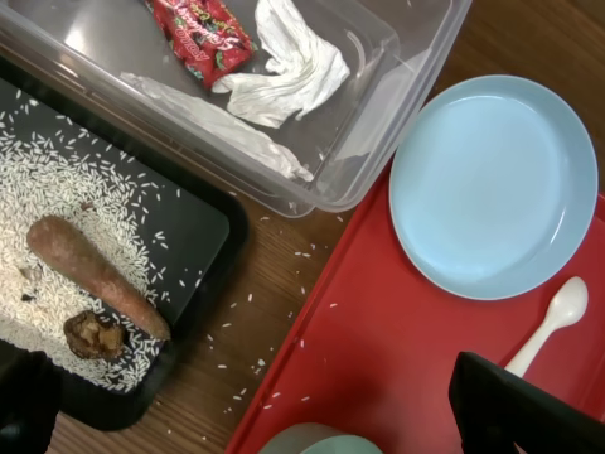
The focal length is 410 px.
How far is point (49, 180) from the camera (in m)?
0.308
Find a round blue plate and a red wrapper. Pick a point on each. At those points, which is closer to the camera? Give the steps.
Round blue plate: pixel (494, 184), depth: about 35.9 cm
Red wrapper: pixel (211, 43), depth: about 31.0 cm
Comparison: 31.0 < 35.9
Closer: red wrapper
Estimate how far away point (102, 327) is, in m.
0.304
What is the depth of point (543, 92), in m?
0.343
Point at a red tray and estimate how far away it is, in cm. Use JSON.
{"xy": [371, 348], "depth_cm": 34.7}
